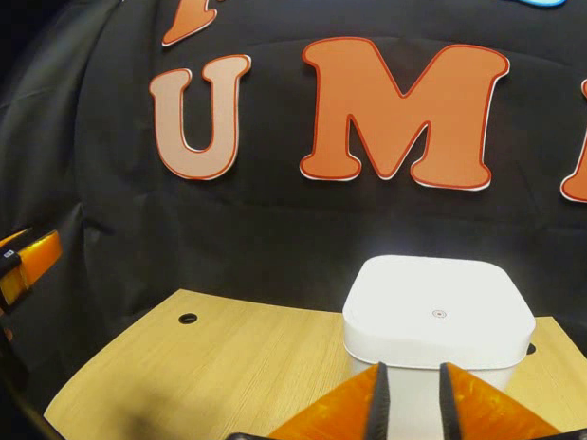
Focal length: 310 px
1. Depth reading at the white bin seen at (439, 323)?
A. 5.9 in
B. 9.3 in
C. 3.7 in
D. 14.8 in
B.
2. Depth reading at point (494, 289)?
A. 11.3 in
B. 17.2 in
A.
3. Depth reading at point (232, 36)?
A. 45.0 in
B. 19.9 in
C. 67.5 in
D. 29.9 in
B.
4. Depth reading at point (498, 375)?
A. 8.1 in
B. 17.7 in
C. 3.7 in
A.
